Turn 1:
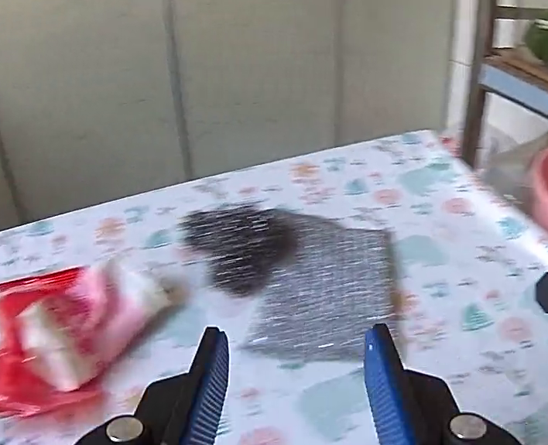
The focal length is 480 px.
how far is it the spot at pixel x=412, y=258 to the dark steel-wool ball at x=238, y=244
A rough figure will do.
roughly 5 in
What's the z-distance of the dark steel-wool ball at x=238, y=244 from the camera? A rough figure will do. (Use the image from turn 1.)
The depth is 12 in.
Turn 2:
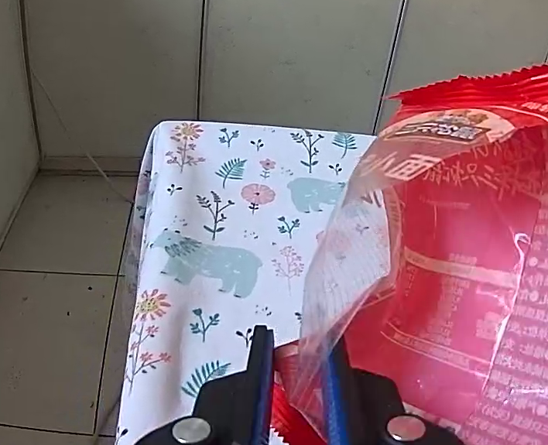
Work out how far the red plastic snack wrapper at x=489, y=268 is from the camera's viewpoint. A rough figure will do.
Estimated at 5 in.
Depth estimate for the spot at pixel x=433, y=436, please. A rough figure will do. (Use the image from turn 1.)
3 in, roughly.
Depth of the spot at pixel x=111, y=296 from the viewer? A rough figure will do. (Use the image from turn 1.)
Approximately 11 in.
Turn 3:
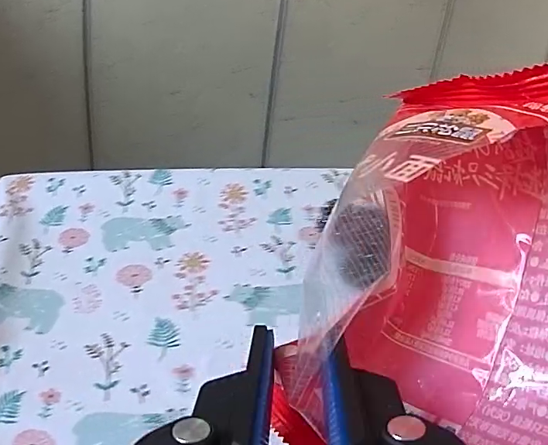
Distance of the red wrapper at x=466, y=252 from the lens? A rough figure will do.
That's 5 in.
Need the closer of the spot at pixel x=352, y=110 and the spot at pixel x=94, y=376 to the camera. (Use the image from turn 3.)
The spot at pixel x=94, y=376.
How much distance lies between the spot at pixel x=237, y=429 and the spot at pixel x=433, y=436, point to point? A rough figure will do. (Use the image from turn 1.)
Best guess: 7 in.
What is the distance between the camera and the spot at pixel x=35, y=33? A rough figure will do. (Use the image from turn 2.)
33 in from the camera.
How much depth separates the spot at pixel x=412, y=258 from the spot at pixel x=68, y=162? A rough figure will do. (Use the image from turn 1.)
The gap is 24 in.
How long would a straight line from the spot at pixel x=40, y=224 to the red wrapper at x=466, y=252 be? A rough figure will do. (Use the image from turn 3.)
About 12 in, straight-line.
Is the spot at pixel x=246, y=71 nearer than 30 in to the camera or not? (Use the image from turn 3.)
no
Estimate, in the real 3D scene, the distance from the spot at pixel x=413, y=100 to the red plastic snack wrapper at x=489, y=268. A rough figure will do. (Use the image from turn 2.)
Approximately 2 in.
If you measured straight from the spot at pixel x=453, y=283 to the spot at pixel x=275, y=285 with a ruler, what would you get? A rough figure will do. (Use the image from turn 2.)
Close to 6 in.
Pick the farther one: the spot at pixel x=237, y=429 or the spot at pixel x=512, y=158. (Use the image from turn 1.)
The spot at pixel x=512, y=158, it's more distant.
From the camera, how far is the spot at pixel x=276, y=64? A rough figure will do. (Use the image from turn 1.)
The spot at pixel x=276, y=64 sits about 41 in away.
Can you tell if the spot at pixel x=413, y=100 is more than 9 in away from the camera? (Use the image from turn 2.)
no
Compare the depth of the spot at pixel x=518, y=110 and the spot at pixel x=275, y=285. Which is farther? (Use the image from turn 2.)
That's the spot at pixel x=275, y=285.
